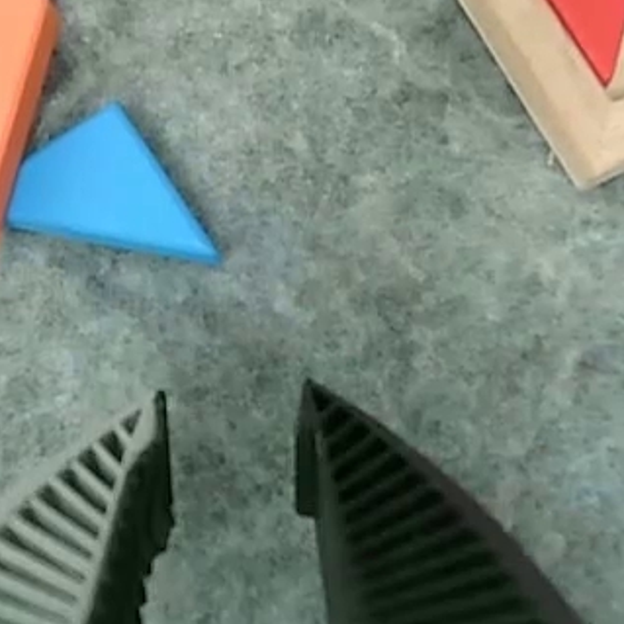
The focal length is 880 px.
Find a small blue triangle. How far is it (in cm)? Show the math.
Position in the image: (96, 188)
Edge pixels: (112, 244), (133, 127)
Apparent size = sqrt((133 - 112)^2 + (244 - 127)^2) = 119 px
Real size: about 2.1 cm
Depth = focal length * real size / apparent size = 880 * 2.1 / 119 = 15.5 cm
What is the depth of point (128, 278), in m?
0.156
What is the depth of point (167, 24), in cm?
16.8
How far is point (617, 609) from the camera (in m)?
0.140
